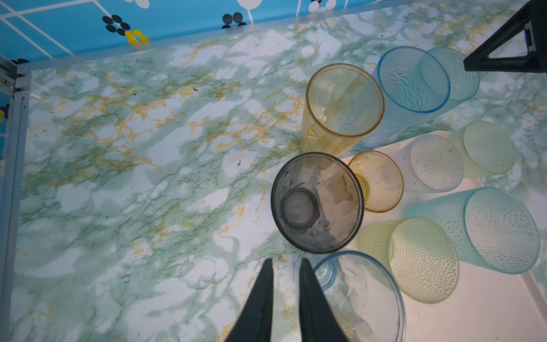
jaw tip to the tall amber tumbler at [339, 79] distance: 0.198 meters
